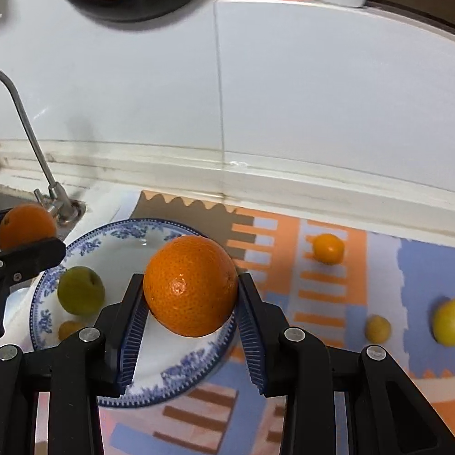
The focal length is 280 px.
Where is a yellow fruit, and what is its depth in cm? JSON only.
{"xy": [328, 246], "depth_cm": 26.7}
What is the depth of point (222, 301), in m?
0.096
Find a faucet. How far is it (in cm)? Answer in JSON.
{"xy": [65, 209], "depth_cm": 38.5}
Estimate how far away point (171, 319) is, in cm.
9.5
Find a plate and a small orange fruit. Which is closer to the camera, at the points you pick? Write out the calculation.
Plate: at (172, 362), depth: about 21.4 cm
Small orange fruit: at (190, 279), depth: about 9.5 cm
Depths: 9.5 < 21.4
Closer to the camera: small orange fruit
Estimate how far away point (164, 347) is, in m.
0.227
